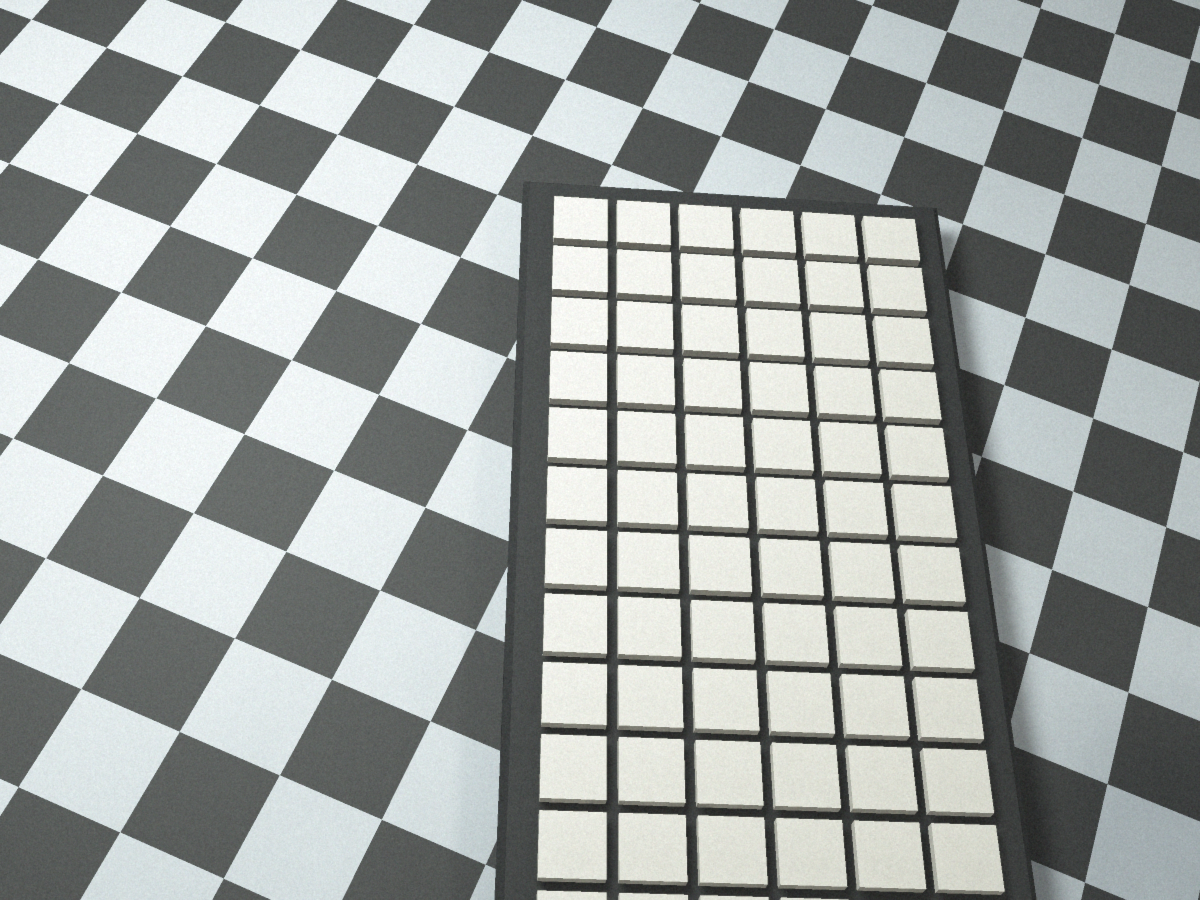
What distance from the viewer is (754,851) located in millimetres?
362

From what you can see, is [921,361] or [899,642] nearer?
[899,642]

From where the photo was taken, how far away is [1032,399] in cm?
46.0

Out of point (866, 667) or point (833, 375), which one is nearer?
point (866, 667)

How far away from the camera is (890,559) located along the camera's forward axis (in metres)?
0.407

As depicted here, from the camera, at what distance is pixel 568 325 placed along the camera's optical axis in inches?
17.21

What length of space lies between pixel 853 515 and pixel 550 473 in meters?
0.083

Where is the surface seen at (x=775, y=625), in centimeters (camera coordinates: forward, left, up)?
(39.4, -4.5, -4.5)

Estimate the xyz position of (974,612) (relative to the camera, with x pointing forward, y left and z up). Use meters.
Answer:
(0.405, -0.099, -0.043)

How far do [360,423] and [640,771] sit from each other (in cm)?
13.2

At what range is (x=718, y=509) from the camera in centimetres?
41.0

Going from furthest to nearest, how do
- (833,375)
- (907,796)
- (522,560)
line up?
1. (833,375)
2. (522,560)
3. (907,796)

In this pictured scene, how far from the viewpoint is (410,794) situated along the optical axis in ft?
1.244

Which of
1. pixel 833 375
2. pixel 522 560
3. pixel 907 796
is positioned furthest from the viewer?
pixel 833 375

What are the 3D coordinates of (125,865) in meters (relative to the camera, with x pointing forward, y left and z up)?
(0.364, 0.113, -0.099)

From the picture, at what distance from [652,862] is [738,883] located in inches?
0.81

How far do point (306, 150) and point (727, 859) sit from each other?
0.850 feet

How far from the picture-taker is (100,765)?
376mm

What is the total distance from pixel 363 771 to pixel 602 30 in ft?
0.894

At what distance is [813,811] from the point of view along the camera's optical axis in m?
0.372

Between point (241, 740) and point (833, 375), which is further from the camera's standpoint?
point (833, 375)

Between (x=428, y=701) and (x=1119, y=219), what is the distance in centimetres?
27.8

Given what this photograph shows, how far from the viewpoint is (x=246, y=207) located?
1.543ft
